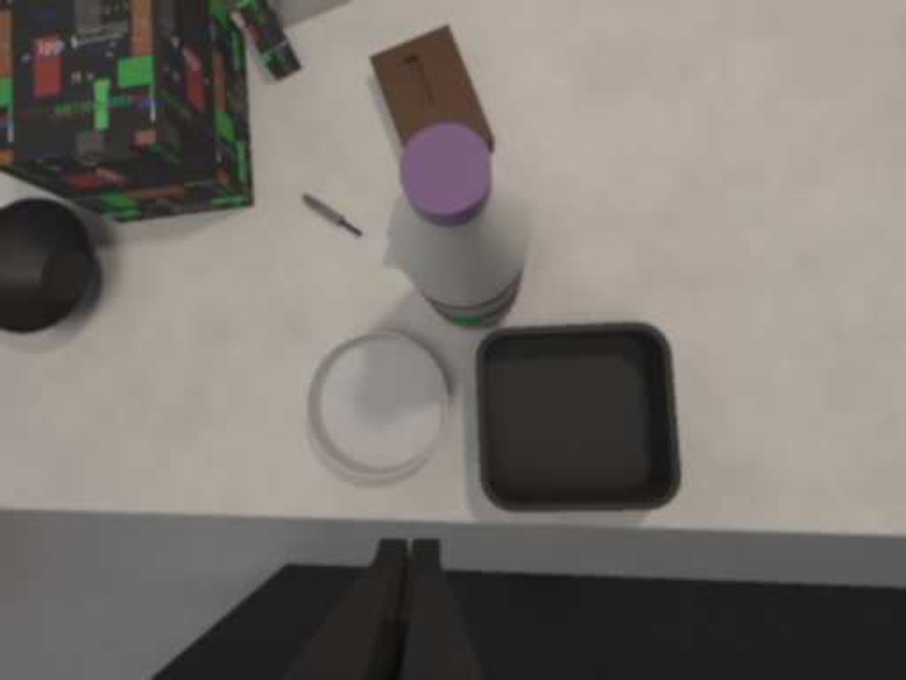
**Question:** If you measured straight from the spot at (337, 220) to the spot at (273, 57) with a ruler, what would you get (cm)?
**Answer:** approximately 12.8 centimeters

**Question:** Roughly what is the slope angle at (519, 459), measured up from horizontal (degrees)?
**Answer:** approximately 0 degrees

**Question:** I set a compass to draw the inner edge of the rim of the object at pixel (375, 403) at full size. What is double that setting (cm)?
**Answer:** approximately 9.3 centimeters

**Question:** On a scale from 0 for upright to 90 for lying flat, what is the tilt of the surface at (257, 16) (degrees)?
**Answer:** approximately 90 degrees

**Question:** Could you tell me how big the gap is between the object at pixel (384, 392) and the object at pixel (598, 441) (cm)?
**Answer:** approximately 2.0 centimeters

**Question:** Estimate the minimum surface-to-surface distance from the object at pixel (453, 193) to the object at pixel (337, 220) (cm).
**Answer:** approximately 6.0 centimeters

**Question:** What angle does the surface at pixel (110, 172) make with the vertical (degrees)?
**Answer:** approximately 0 degrees

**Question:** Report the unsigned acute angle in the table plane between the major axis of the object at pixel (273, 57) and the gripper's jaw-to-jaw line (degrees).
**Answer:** approximately 63 degrees

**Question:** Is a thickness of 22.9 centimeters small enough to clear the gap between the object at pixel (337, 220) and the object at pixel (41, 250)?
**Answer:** no

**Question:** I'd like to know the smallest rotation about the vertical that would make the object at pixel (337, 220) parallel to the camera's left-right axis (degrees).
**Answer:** approximately 34 degrees

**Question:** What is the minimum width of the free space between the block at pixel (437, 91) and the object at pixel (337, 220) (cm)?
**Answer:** approximately 5.4 centimeters

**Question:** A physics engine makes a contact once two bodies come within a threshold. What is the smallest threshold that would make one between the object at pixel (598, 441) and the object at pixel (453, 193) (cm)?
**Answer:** approximately 0.6 centimeters

